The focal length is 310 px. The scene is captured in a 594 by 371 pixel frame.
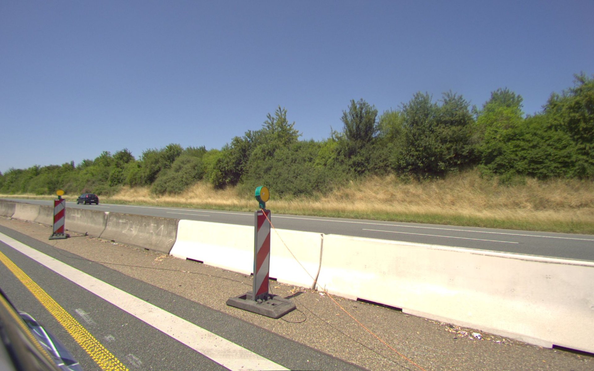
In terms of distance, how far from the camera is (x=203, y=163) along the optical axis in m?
48.0

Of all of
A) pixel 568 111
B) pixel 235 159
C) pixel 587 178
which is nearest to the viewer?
pixel 587 178

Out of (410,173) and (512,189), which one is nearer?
(512,189)

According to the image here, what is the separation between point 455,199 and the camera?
22.8 m

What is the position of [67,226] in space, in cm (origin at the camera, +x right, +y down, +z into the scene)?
(-837, 152, 1147)

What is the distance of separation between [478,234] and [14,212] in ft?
77.0

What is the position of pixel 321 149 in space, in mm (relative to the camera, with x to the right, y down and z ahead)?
(3174, -3637, 33429)

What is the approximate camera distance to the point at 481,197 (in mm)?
22095

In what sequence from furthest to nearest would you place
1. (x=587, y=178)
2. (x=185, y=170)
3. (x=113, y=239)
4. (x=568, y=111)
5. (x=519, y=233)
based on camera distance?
(x=185, y=170)
(x=568, y=111)
(x=587, y=178)
(x=519, y=233)
(x=113, y=239)

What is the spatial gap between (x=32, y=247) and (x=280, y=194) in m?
25.1

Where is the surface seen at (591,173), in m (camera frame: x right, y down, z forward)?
(19.50, -0.70, 20.13)

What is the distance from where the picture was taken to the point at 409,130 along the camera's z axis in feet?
87.8

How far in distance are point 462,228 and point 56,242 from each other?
18112 millimetres

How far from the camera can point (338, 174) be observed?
30.9 meters

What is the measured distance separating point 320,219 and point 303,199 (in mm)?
8601

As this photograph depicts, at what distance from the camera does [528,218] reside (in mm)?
17256

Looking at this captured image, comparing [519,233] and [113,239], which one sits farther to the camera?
[519,233]

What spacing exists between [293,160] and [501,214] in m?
21.0

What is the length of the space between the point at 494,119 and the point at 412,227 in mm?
14418

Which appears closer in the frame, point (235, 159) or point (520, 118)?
point (520, 118)

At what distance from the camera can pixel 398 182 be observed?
27639 millimetres

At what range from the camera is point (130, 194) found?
187ft

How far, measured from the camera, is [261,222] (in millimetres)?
18133
